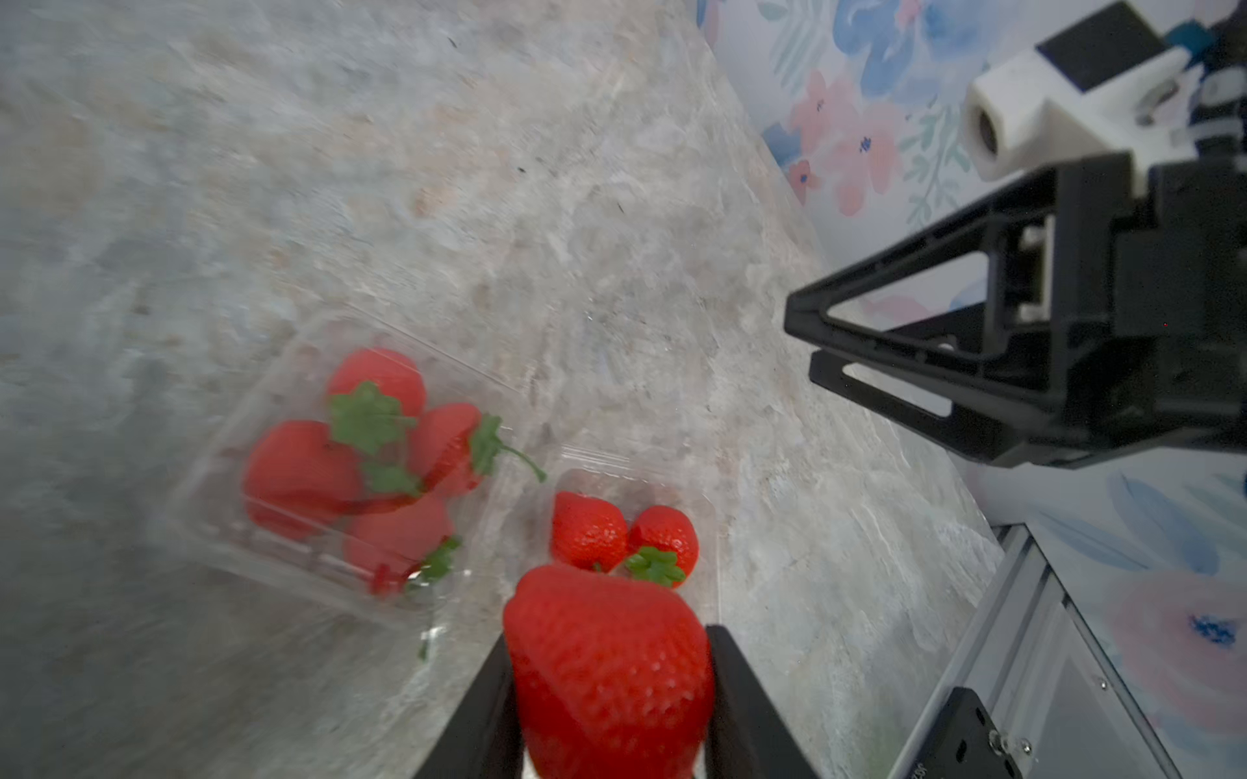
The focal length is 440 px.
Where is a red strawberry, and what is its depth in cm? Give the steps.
Position in the image: (608, 647)
Opposite edges: (514, 671), (712, 671)
Size in the image = 712 − 514 = 198 px
Actual size ≈ 3.4 cm
Depth = focal length × actual size / size in the image = 440 × 3.4 / 198 = 7.6 cm
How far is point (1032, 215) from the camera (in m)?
0.122
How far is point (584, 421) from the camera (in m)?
0.262
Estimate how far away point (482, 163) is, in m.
0.293
